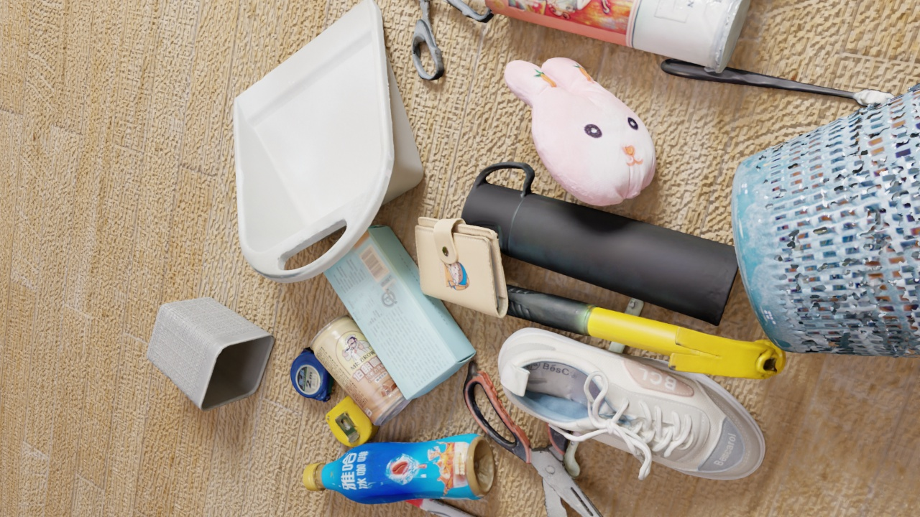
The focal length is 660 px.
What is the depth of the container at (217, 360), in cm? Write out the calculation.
Edge pixels: (154, 322), (259, 385)
True span across the view ≈ 14.6 cm
Span in the image = √((259 − 154)² + (385 − 322)²) = 122 px
Distance = focal length × true span / span in the image = 660 × 14.6 / 122 = 79.0 cm
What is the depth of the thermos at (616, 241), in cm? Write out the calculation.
Edge pixels: (468, 193), (729, 297)
True span across the view ≈ 24.9 cm
Span in the image = √((729 − 468)² + (297 − 193)²) = 281 px
Distance = focal length × true span / span in the image = 660 × 24.9 / 281 = 58.5 cm
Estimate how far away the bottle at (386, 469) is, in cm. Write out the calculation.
Edge pixels: (303, 475), (495, 465)
True span across the view ≈ 20.6 cm
Span in the image = √((495 − 303)² + (475 − 465)²) = 192 px
Distance = focal length × true span / span in the image = 660 × 20.6 / 192 = 70.8 cm
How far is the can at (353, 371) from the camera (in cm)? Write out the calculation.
Edge pixels: (325, 325), (390, 420)
True span across the view ≈ 12.5 cm
Span in the image = √((390 − 325)² + (420 − 325)²) = 115 px
Distance = focal length × true span / span in the image = 660 × 12.5 / 115 = 71.7 cm
